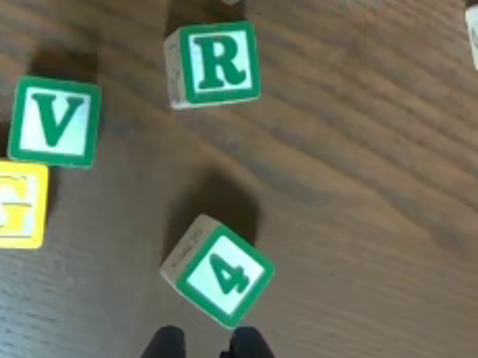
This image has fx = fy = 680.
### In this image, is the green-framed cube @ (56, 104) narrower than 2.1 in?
Yes.

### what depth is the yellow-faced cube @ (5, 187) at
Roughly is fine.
9 in.

